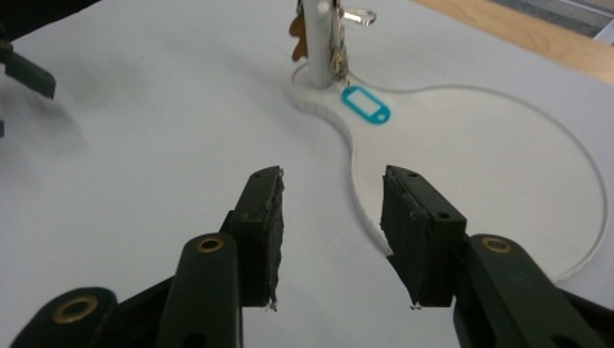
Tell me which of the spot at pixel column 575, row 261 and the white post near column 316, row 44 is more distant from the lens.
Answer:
white post near column 316, row 44
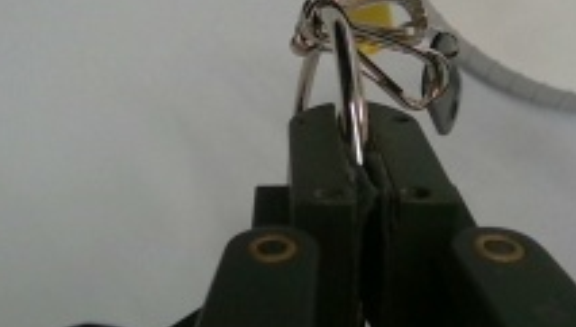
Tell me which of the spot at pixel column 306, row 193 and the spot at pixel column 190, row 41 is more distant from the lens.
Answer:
spot at pixel column 190, row 41
